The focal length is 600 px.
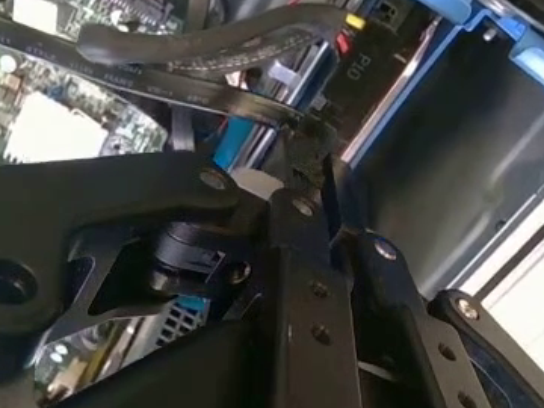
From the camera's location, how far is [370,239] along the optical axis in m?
0.124

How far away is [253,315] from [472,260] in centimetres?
9.9

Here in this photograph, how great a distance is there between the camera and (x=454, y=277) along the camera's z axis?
17.7cm

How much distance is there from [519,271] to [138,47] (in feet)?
0.996

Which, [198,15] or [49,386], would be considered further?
[49,386]

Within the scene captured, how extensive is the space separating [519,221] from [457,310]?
0.057 meters

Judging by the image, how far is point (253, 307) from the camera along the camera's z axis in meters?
0.097

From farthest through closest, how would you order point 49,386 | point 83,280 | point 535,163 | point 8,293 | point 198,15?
point 49,386 > point 198,15 > point 535,163 > point 83,280 > point 8,293

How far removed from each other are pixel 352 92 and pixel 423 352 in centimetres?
8.0

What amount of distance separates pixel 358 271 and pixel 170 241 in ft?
0.120

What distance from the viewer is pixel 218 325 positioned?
0.090 m

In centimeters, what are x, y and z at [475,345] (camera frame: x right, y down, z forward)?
(3.7, 2.6, 10.8)

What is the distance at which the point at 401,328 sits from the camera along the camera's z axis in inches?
3.83

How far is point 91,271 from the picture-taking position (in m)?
0.095

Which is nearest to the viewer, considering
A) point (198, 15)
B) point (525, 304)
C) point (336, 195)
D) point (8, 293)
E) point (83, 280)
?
point (8, 293)

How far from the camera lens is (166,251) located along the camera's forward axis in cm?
10.7

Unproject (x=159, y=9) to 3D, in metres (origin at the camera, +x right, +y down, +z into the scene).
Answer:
(-0.053, -0.092, 0.283)

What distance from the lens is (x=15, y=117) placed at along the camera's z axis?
0.322 meters

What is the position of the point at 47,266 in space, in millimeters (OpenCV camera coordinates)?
(-28, 8, 76)

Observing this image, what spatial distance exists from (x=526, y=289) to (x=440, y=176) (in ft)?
0.586

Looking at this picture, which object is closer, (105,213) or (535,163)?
(105,213)

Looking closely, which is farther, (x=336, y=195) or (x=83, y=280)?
(x=336, y=195)

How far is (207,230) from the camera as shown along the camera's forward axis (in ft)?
0.347
